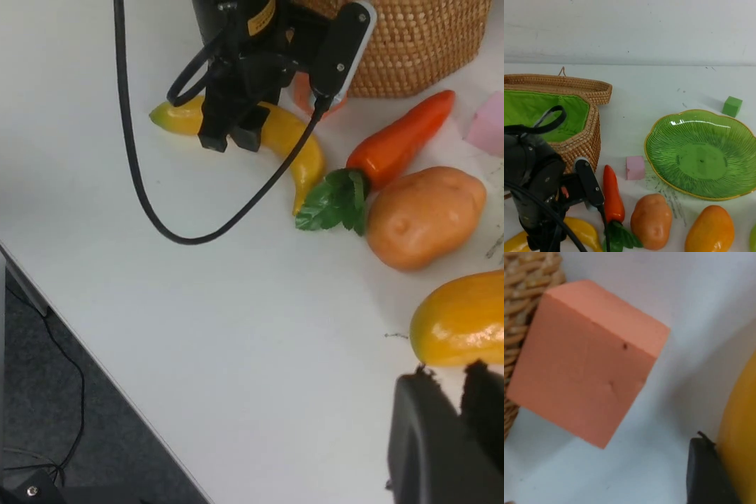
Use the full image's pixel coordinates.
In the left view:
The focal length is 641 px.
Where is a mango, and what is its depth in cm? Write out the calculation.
Location: (500, 315)
Edge pixels: (498, 270), (502, 364)
Size in the image = sqrt((502 - 498)^2 + (364 - 270)^2) = 94 px
Physical size ≈ 6.3 cm
Depth = focal length * physical size / size in the image = 641 * 6.3 / 94 = 43.0 cm
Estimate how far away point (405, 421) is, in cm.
9.5
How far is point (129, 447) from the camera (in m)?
1.27
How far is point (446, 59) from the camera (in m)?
0.59
